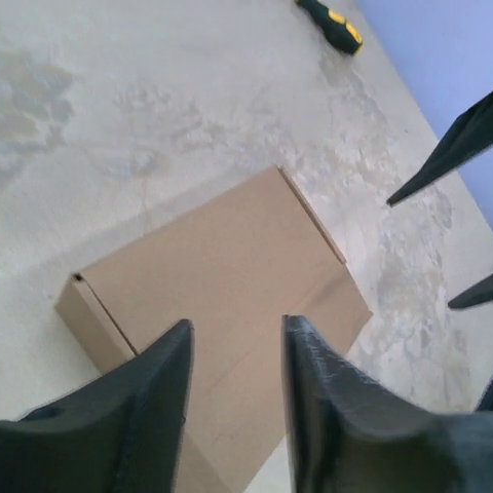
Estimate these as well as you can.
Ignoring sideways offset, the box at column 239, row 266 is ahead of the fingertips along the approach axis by 9.9 cm.
